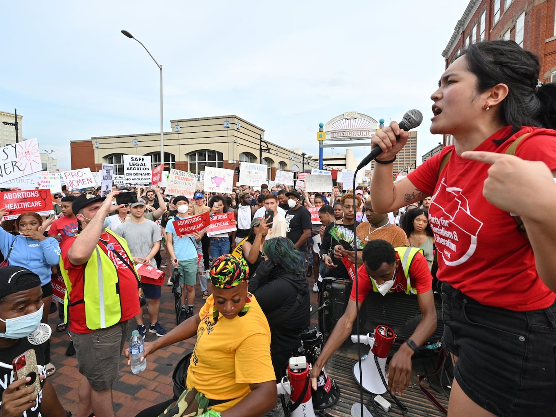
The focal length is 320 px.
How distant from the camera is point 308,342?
274 cm

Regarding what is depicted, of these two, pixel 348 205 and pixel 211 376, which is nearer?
pixel 211 376

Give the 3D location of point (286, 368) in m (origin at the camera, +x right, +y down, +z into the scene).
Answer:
(0.08, 1.41, 2.82)

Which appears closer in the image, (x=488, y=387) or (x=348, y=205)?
(x=488, y=387)

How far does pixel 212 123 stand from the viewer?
32.3 metres

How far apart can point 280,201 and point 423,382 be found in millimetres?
6396

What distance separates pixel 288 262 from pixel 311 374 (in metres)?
1.00

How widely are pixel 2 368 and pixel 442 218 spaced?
2571 millimetres

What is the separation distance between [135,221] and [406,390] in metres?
4.75

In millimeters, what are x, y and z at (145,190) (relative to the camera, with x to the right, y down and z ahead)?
(-3827, -527, 9639)

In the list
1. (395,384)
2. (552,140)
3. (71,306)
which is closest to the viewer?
(552,140)

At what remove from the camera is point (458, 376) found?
1270 mm

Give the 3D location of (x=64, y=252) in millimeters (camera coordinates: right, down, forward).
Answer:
(-1912, 396, 3010)

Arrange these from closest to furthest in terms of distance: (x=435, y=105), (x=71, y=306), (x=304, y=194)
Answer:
1. (x=435, y=105)
2. (x=71, y=306)
3. (x=304, y=194)

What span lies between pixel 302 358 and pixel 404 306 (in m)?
1.31

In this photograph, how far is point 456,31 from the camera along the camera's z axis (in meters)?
31.4

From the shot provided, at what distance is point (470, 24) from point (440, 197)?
34629 mm

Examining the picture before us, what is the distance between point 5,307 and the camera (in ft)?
6.71

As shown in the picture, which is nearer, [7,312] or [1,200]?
[7,312]

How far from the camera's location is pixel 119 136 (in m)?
36.2

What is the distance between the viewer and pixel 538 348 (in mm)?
1107

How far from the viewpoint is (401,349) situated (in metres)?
2.10

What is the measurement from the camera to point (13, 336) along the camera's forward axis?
2.06 metres
